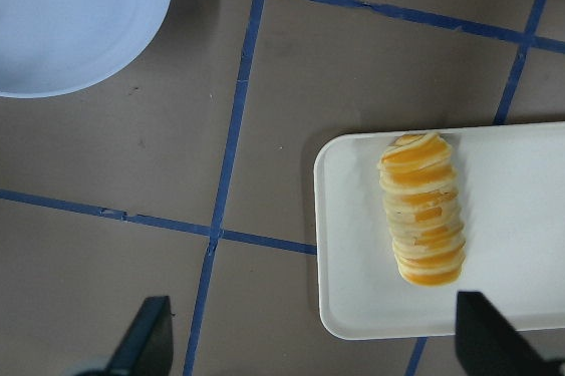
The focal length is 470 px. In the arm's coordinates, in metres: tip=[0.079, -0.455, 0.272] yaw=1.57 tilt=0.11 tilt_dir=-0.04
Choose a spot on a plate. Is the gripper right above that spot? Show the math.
Plate: pixel (527, 175)
Going straight down, the gripper lands at: (290, 131)
Error right in the picture ≈ 0.221 m
Error up in the picture ≈ -0.046 m
Picture right, in the arm's axes = (cos(yaw), sin(yaw)) = (cos(1.57), sin(1.57)) = (0.001, 1.000)
Picture up, in the arm's axes = (-sin(yaw), cos(yaw)) = (-1.000, 0.001)
Move = error right * picture right + error up * picture up = 0.221 * (0.001, 1.000) + (-0.046) * (-1.000, 0.001) = (0.046, 0.221) m
New position = tip + move = (0.079, -0.455) + (0.046, 0.221) = (0.125, -0.234) m
Length of the move = sqrt(0.046^2 + 0.221^2) = 0.226 m
Lined up (within 0.02 m)? 0.226 >= 0.02, so no
